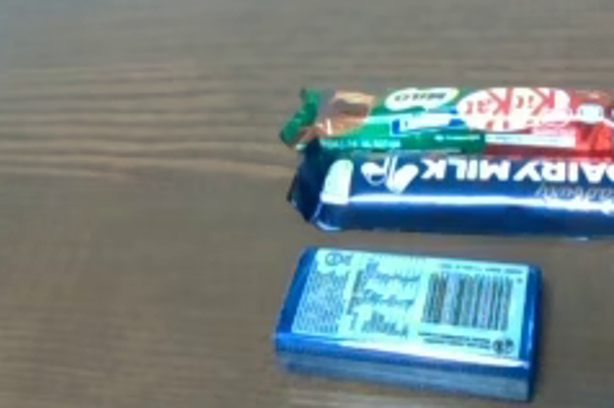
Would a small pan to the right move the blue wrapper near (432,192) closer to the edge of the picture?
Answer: no
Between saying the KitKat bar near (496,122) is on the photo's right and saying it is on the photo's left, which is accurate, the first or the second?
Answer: the first
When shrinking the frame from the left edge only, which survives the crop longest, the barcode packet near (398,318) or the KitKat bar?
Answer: the KitKat bar
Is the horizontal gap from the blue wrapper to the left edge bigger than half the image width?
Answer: yes
